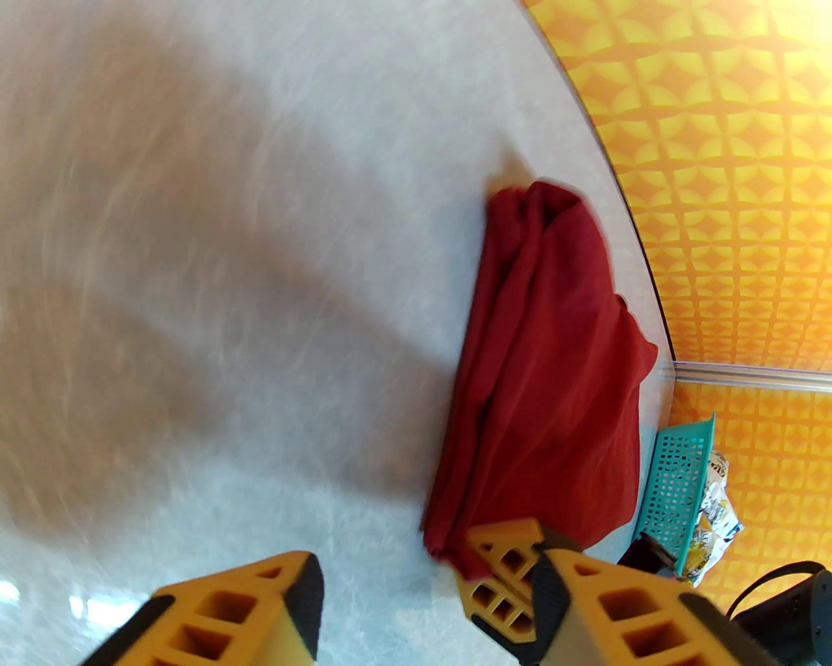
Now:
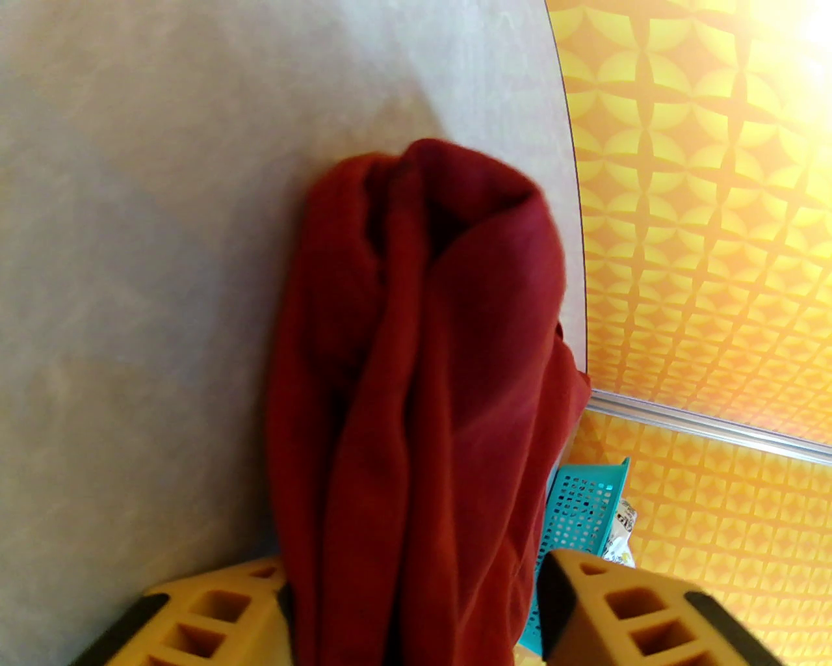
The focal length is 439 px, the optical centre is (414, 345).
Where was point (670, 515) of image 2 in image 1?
[763, 466]
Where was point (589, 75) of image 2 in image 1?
[607, 110]
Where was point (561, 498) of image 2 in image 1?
[663, 456]
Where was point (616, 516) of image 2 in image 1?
[710, 465]
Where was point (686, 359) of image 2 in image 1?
[749, 318]
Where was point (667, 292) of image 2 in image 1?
[715, 262]
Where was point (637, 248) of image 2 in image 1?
[681, 232]
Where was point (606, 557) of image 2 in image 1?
[703, 502]
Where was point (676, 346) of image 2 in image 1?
[737, 308]
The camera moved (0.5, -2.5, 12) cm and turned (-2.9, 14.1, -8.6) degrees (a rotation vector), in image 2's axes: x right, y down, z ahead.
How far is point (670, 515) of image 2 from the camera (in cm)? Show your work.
In image 1: (763, 466)
Lens distortion: too large to triangulate
Depth by eye ≈ 68.2 cm
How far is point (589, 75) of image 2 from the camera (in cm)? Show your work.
In image 1: (607, 110)
Lens distortion: too large to triangulate
Depth by eye ≈ 24.9 cm
